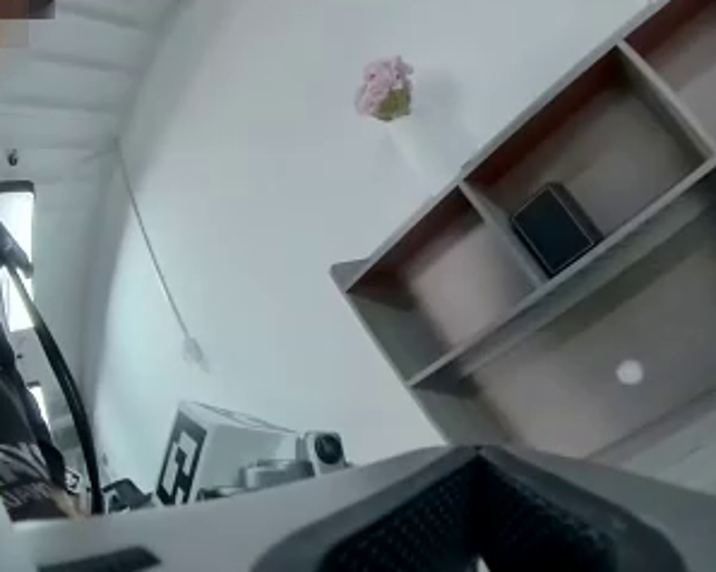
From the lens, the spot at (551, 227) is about 17.8 in away.
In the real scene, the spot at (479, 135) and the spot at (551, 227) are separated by 10.2 in, point to point.
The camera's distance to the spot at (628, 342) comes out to 19.1 in.
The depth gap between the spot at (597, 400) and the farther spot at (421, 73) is 5.3 in.
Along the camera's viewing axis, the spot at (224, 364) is 53.5 in out.
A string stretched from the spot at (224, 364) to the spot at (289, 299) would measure 19.7 in.
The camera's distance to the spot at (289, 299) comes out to 41.0 in.
